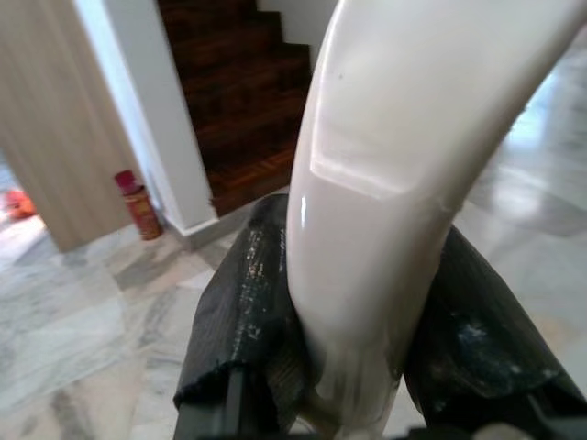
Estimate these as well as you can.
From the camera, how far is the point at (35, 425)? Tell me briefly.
Its depth is about 38.5 inches.
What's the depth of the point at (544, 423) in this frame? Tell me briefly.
Estimated at 3.1 inches.
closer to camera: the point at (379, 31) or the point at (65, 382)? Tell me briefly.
The point at (379, 31) is closer to the camera.
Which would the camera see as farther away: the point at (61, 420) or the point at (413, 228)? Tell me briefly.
the point at (61, 420)
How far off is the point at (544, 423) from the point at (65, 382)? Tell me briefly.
About 50.6 inches, straight-line.
